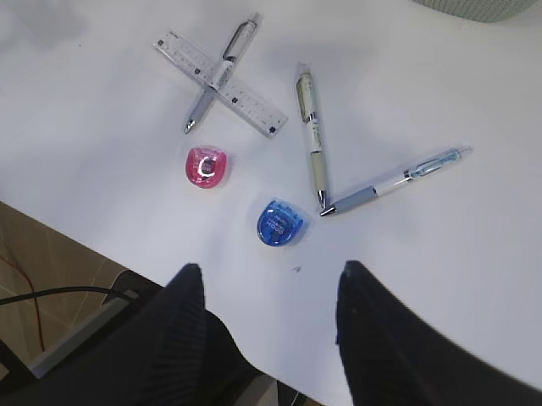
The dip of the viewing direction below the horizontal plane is 78°.
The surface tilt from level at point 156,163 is 0°.
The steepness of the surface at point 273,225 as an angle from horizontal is 1°.
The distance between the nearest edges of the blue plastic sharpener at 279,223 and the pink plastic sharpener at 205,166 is 5.5 cm.
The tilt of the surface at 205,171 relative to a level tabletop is 8°.
